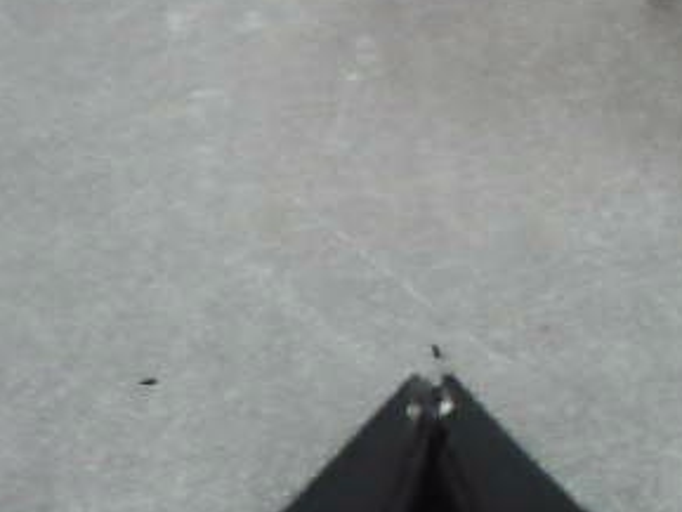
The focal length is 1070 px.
camera-to-spot at (628,281) distance ... 0.28 m
farther item, the spot at (223,244) vs the spot at (10,138) ... the spot at (10,138)
farthest of the spot at (343,329) and the spot at (126,3) ... the spot at (126,3)
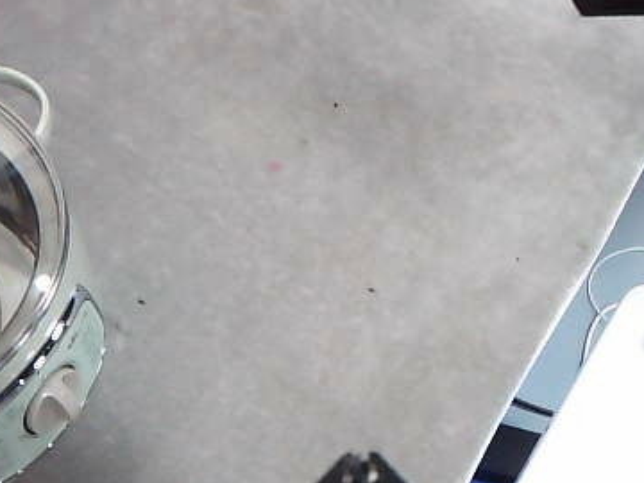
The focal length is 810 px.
camera-to-spot at (106,22) distance ... 0.73 m
farther item, the spot at (84,290) vs the spot at (310,97) ... the spot at (310,97)
farthest of the spot at (487,145) and the spot at (58,385) ... the spot at (487,145)
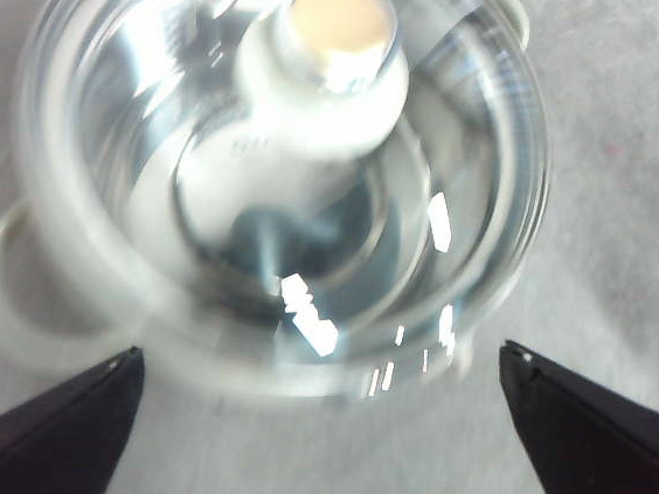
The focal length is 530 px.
camera-to-spot at (101,61) distance ... 0.25 m
farther item, the spot at (125,214) vs the spot at (209,321) ... the spot at (125,214)
farthest of the spot at (219,377) and the spot at (201,131) ... the spot at (201,131)
